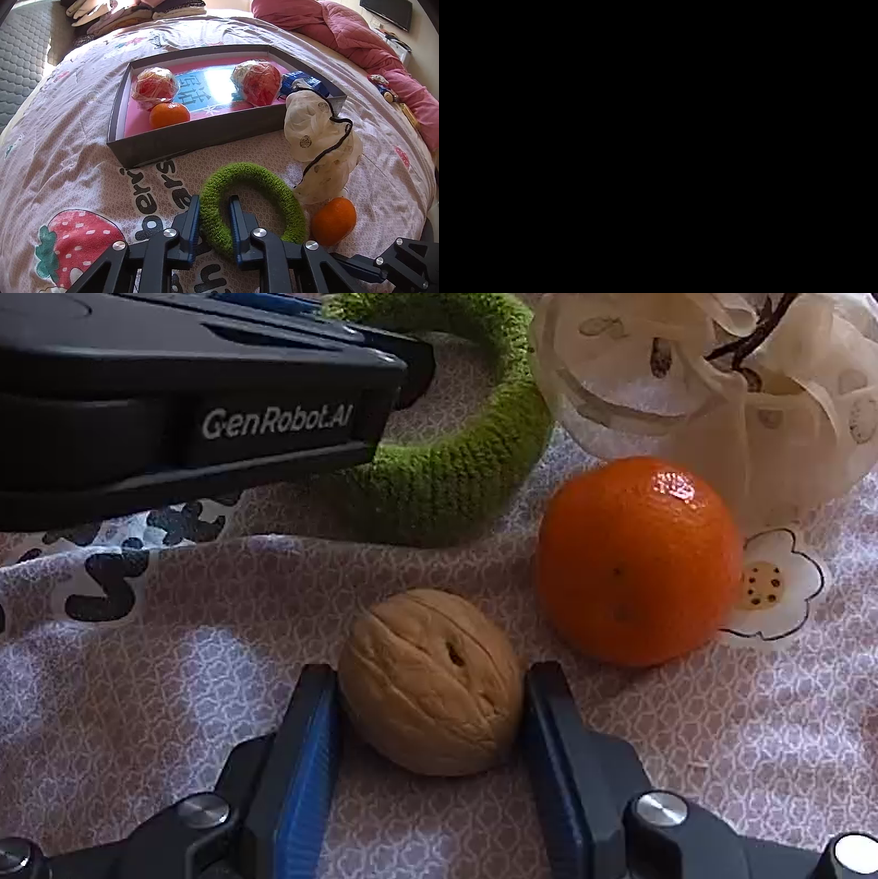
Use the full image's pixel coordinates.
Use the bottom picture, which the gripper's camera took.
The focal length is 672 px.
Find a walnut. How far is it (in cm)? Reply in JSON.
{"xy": [432, 682], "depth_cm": 10.6}
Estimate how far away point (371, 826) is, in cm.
10.5
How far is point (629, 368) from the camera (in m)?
0.129
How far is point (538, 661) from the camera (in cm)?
12.6
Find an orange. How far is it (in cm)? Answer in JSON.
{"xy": [639, 562], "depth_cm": 11.3}
